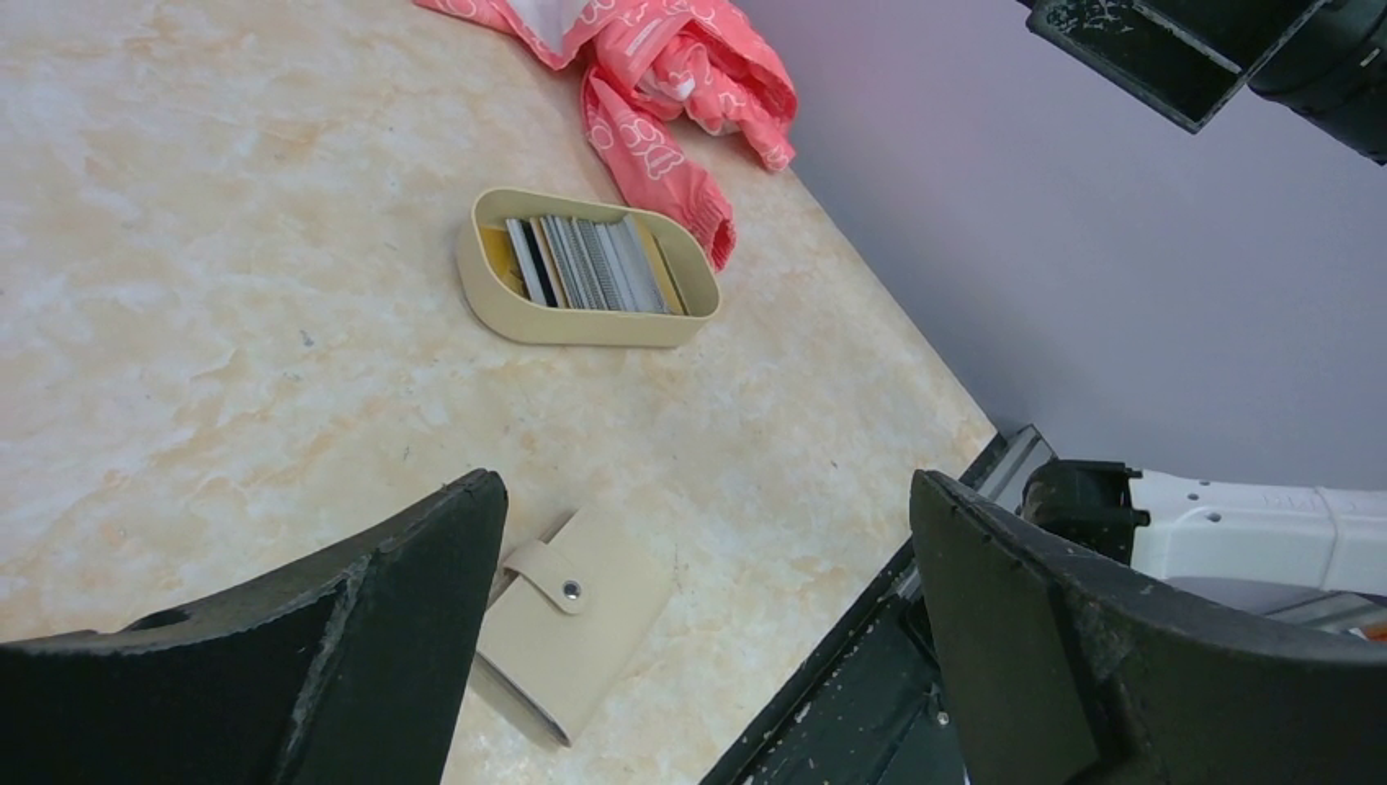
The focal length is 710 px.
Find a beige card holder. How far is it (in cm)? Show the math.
Location: (570, 617)
Opposite edges: (513, 691), (620, 533)
Size in the image = √((620 − 513)² + (691 − 533)²) = 191 px
Physical size ≈ 10.1 cm
Distance from the camera = focal length × physical size ÷ size in the image = 710 × 10.1 ÷ 191 = 37.5 cm
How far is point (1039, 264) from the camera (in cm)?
77.4
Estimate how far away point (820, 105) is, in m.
0.867
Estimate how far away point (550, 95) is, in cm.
62.6
